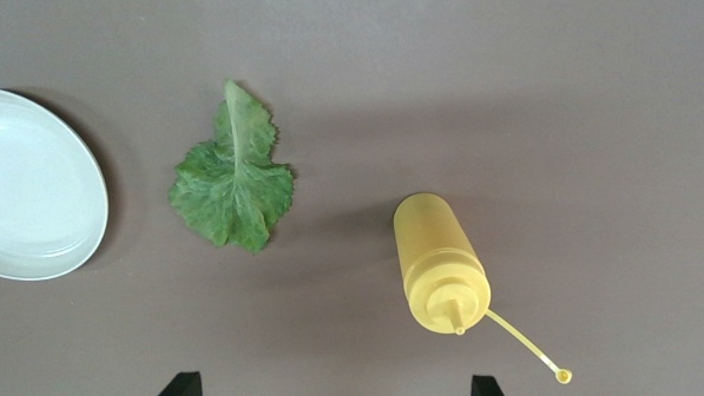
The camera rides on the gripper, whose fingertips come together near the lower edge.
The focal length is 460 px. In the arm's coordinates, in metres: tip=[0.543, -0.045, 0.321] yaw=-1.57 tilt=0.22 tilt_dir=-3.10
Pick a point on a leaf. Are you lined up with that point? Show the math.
Leaf: pixel (229, 193)
Going straight down, the gripper lands at: (354, 173)
Gap right in the image ≈ -0.127 m
Gap up in the image ≈ -0.016 m
Image right, in the arm's axes = (cos(yaw), sin(yaw)) = (cos(-1.57), sin(-1.57)) = (0.001, -1.000)
Image up, in the arm's axes = (-sin(yaw), cos(yaw)) = (1.000, 0.001)
Move = gap right · image right + gap up · image up = -0.127 · (0.001, -1.000) + (-0.016) · (1.000, 0.001) = (-0.016, 0.127) m
Target = tip + move = (0.543, -0.045) + (-0.016, 0.127) = (0.527, 0.082) m
Distance to move = √((-0.016)² + 0.127²) = 0.128 m
Lined up (within 0.02 m)? 0.128 ≥ 0.02, so no
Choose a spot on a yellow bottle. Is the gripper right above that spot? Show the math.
Yellow bottle: pixel (446, 285)
Going straight down, the gripper lands at: (354, 173)
Gap right in the image ≈ 0.067 m
Gap up in the image ≈ -0.043 m
Image right, in the arm's axes = (cos(yaw), sin(yaw)) = (cos(-1.57), sin(-1.57)) = (0.001, -1.000)
Image up, in the arm's axes = (-sin(yaw), cos(yaw)) = (1.000, 0.001)
Move = gap right · image right + gap up · image up = 0.067 · (0.001, -1.000) + (-0.043) · (1.000, 0.001) = (-0.043, -0.067) m
Target = tip + move = (0.543, -0.045) + (-0.043, -0.067) = (0.500, -0.112) m
Distance to move = √((-0.043)² + (-0.067)²) = 0.080 m
Lined up (within 0.02 m)? 0.080 ≥ 0.02, so no
